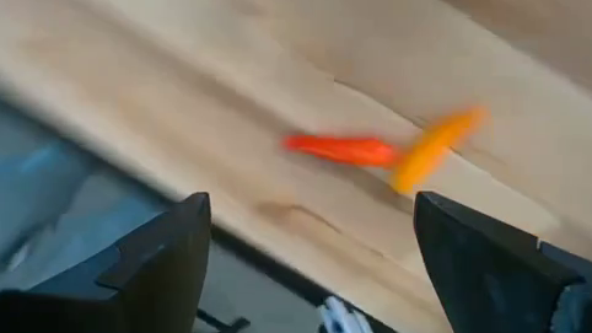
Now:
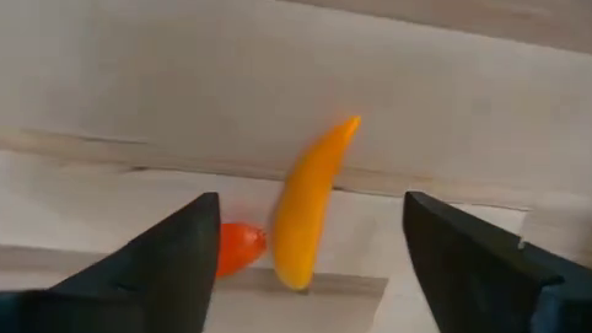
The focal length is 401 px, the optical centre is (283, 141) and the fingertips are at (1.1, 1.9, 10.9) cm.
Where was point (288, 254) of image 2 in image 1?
[406, 173]
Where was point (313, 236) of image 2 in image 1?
[424, 170]
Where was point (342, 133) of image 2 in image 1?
[470, 116]
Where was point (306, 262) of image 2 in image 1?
[413, 182]
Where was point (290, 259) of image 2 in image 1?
[406, 177]
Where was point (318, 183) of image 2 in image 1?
[442, 140]
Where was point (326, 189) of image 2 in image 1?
[447, 145]
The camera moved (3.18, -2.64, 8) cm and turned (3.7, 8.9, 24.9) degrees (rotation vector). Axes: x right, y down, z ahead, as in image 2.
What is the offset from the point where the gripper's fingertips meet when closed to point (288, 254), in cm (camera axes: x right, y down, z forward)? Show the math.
Same point in image 1: (406, 173)
Lens distortion: small
With the camera's turn undone = (406, 173) rotated by (-3.7, -8.9, -24.9) degrees = (350, 157)
Shift in y = 157 - 254 = -97 px
Pixels from centre = 157 - 141 = 16 px
Depth = (focal length * move down - pixels from centre * move ahead) / shift = (401 * (-2.64) - 16 * 8) / (-97) = (-1058.64 - 128) / (-97) = -1186.64 / (-97) = 12.2 cm
Right of the camera = (x - centre x) * depth / focal length = (288 - 283) * 12.2 / 401 = 0.2 cm
Down from the camera = (y - centre y) * depth / focal length = (254 - 141) * 12.2 / 401 = 3.4 cm
Offset = (right, down, depth) - fingertips = (0.2, 3.4, 12.2) - (1.1, 1.9, 10.9) = (-0.9, 1.5, 1.3) cm
Between the fingers? no
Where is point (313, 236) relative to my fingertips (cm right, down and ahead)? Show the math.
Same point in image 1: (424, 170)
Lens distortion: small
With the camera's turn undone = (424, 170) rotated by (-3.7, -8.9, -24.9) degrees = (364, 147)
Shift in y = 147 - 236 = -89 px
Pixels from centre = 147 - 141 = 6 px
Depth = (focal length * move down - pixels from centre * move ahead) / shift = (401 * (-2.64) - 6 * 8) / (-89) = (-1058.64 - 48) / (-89) = -1106.64 / (-89) = 12.4 cm
Right of the camera = (x - centre x) * depth / focal length = (313 - 283) * 12.4 / 401 = 0.9 cm
Down from the camera = (y - centre y) * depth / focal length = (236 - 141) * 12.4 / 401 = 2.9 cm
Offset = (right, down, depth) - fingertips = (0.9, 2.9, 12.4) - (1.1, 1.9, 10.9) = (-0.2, 1.0, 1.5) cm
Between the fingers? maybe
